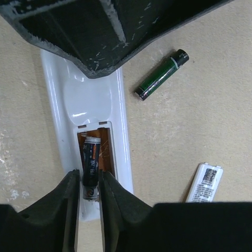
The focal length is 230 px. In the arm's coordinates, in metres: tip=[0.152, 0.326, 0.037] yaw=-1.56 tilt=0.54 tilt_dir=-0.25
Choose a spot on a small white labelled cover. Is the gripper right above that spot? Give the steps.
Small white labelled cover: at (204, 183)
Where the gripper would land: (89, 168)
Gap right in the image ≈ 0.102 m
Gap up in the image ≈ -0.032 m
Image right, in the arm's axes = (cos(yaw), sin(yaw)) = (cos(-1.56), sin(-1.56)) = (0.011, -1.000)
Image up, in the arm's axes = (-sin(yaw), cos(yaw)) = (1.000, 0.011)
Move = gap right × image right + gap up × image up = 0.102 × (0.011, -1.000) + (-0.032) × (1.000, 0.011) = (-0.031, -0.102) m
Target = tip + move = (0.152, 0.326) + (-0.031, -0.102) = (0.121, 0.224) m
Distance to move = √((-0.031)² + (-0.102)²) = 0.107 m
Lined up (within 0.02 m)? 0.107 ≥ 0.02, so no
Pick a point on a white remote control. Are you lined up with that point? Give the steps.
White remote control: at (86, 100)
Where the gripper would land: (89, 168)
Gap right in the image ≈ -0.002 m
Gap up in the image ≈ 0.044 m
Image right, in the arm's axes = (cos(yaw), sin(yaw)) = (cos(-1.56), sin(-1.56)) = (0.011, -1.000)
Image up, in the arm's axes = (-sin(yaw), cos(yaw)) = (1.000, 0.011)
Move = gap right × image right + gap up × image up = -0.002 × (0.011, -1.000) + 0.044 × (1.000, 0.011) = (0.044, 0.002) m
Target = tip + move = (0.152, 0.326) + (0.044, 0.002) = (0.196, 0.328) m
Distance to move = √(0.044² + 0.002²) = 0.044 m
Lined up (within 0.02 m)? 0.044 ≥ 0.02, so no
